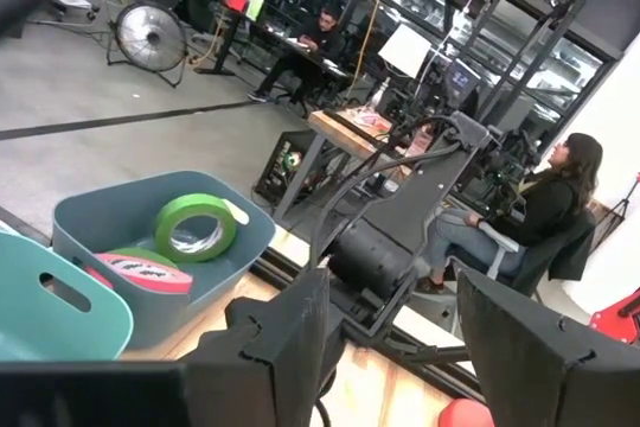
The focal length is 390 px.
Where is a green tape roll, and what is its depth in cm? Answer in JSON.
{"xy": [193, 205], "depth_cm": 55.9}
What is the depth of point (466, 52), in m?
3.779
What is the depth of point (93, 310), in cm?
37.2
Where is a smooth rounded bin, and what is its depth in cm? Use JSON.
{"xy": [34, 327], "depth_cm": 38.8}
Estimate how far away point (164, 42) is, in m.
3.250
